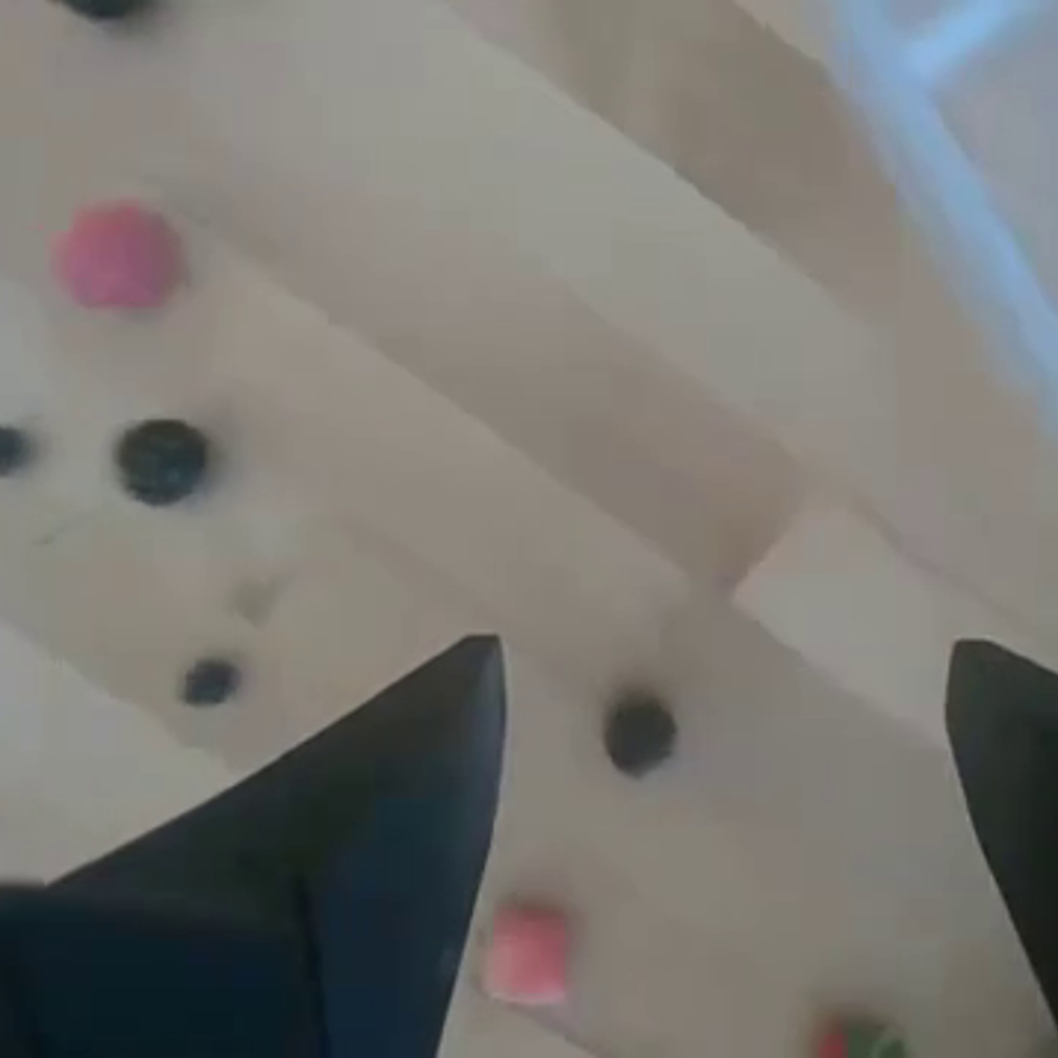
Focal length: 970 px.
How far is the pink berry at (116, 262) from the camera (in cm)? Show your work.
Actual size ≈ 3.1 cm
Edge pixels: (116, 202), (116, 308)
Size in the image = 308 − 202 = 106 px
Distance = focal length × actual size / size in the image = 970 × 3.1 / 106 = 28.4 cm
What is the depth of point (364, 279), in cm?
28.3
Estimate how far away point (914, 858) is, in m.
0.304
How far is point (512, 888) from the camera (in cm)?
31.1
